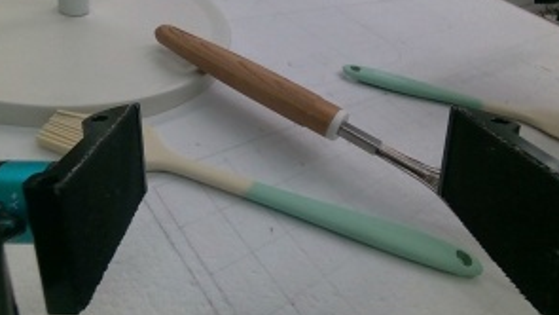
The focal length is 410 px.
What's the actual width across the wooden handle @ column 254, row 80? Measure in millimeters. I'd say 17 millimeters.
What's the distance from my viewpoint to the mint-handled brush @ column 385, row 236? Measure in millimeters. Depth: 179 millimeters.
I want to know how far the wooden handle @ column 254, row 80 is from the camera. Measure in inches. 8.5 inches, roughly.
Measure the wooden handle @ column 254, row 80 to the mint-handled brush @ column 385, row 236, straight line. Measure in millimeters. approx 97 millimeters
